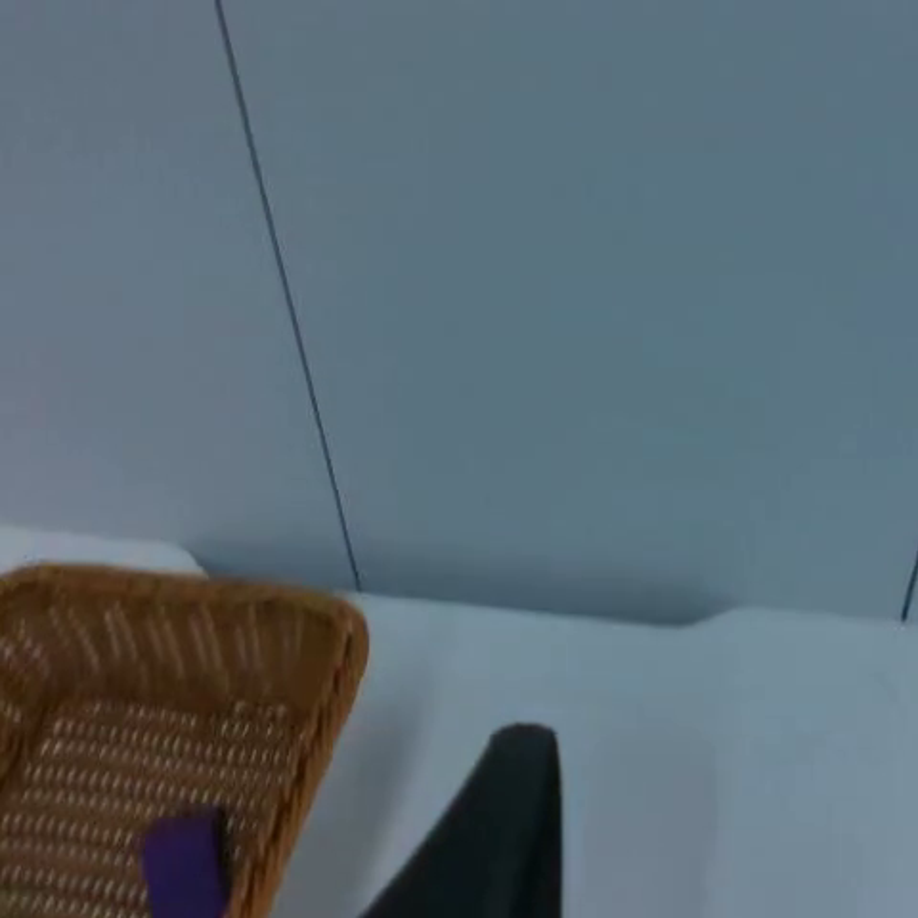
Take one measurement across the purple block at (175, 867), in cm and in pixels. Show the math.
Real size ≈ 3.9 cm
Endpoints: (144, 870), (222, 863)
Size in the image = √((222 − 144)² + (870 − 863)²) = 78 px
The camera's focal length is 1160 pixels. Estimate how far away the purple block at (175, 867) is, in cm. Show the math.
Distance from the camera = focal length × real size / size in the image = 1160 × 3.9 / 78 = 58.0 cm
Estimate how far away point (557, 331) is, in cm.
67.0
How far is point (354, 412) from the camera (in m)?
0.747
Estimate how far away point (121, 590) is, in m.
0.653
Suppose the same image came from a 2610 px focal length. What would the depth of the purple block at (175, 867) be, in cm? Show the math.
Distance from the camera = focal length × real size / size in the image = 2610 × 3.9 / 78 = 130.5 cm
